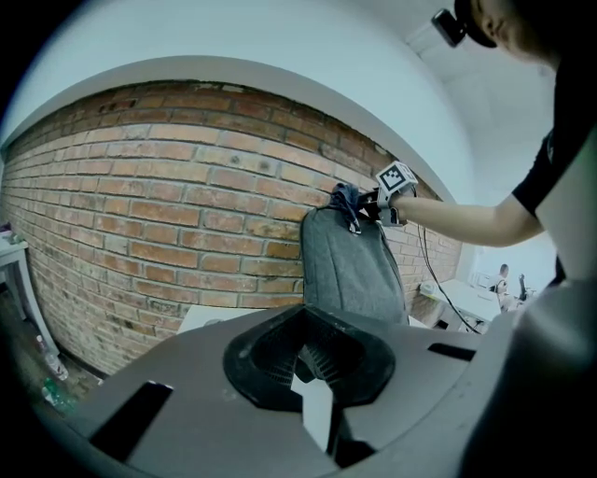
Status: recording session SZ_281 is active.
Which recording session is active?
The active recording session is SZ_281.
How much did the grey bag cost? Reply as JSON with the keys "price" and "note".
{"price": null, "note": "The photo doesn't show what the bag cost."}
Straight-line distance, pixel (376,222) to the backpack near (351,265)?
23.5cm
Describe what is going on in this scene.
Someone in a dark short-sleeved top is reaching toward a grey backpack that stands in front of a brick wall. A device with a black-and-white square marker is at their hand, next to some dark blue fabric at the top of the bag. White tables can be seen at both sides of the room, and the dark jaws of a gripper are in the foreground.
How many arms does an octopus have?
An octopus has eight arms.
